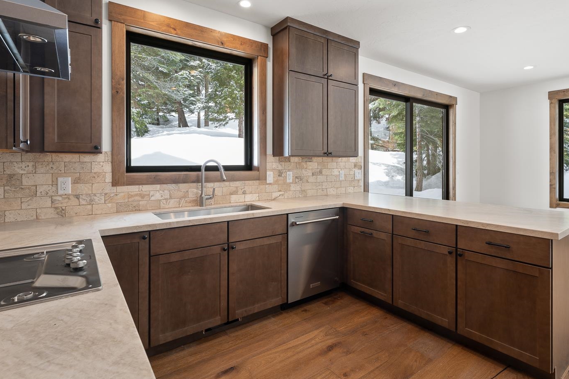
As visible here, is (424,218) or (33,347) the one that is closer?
(33,347)

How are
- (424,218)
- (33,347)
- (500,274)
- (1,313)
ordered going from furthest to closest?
(424,218) → (500,274) → (1,313) → (33,347)

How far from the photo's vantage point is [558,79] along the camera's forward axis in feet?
16.2

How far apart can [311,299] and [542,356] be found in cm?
168

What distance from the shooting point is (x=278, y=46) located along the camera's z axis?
3.22 meters

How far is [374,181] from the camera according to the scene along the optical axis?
4.45 meters

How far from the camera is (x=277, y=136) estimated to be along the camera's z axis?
129 inches

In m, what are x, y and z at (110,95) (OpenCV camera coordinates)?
(-1.24, -0.68, 2.54)

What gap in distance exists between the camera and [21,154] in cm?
227

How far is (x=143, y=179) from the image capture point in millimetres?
2691

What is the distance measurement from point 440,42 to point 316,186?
208 centimetres

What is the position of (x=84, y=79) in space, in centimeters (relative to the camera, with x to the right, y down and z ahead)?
(-124, -69, 220)

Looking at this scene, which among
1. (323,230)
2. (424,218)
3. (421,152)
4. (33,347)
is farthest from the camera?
(421,152)

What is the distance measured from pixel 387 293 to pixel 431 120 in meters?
3.45

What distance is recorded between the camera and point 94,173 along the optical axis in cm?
249

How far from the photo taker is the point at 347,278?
3115mm

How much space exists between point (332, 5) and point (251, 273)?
90.3 inches

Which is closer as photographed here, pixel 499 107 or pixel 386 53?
pixel 386 53

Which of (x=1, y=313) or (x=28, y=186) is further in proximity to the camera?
(x=28, y=186)

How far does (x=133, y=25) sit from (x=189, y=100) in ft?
2.24

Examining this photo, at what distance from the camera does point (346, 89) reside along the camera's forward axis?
3546 mm

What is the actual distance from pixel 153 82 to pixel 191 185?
2.92ft

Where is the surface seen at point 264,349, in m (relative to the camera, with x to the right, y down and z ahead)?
(-0.12, 1.05, 2.30)
